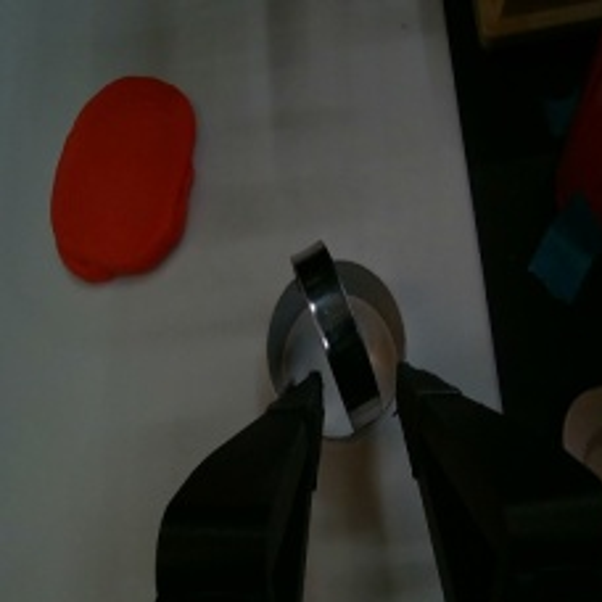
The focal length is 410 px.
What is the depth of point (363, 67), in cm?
22.5
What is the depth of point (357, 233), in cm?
20.6
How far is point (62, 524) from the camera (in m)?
0.186
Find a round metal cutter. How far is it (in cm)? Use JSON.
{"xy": [339, 323], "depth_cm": 13.1}
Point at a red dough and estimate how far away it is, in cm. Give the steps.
Pixel: (125, 175)
Edge pixels: (57, 176), (192, 183)
Size in pixels = √((192 - 57)² + (183 - 176)²) = 135 px
True size ≈ 7.0 cm
Distance from the camera = focal length × true size / size in pixels = 410 × 7.0 / 135 = 21.3 cm
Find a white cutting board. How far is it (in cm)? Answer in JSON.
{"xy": [159, 397], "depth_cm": 19.5}
